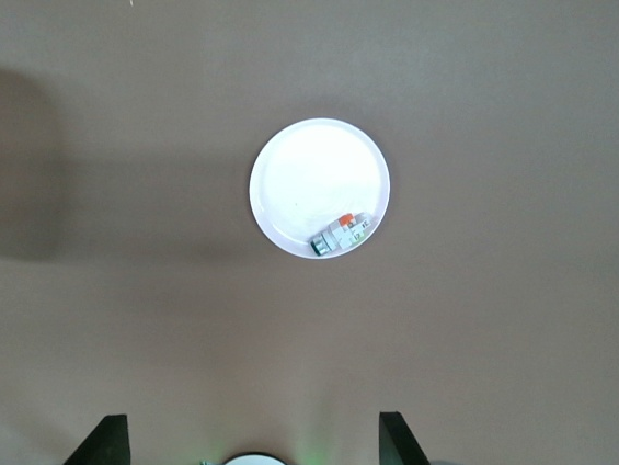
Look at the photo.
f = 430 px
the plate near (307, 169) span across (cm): 18.5
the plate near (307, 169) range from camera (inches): 22.2
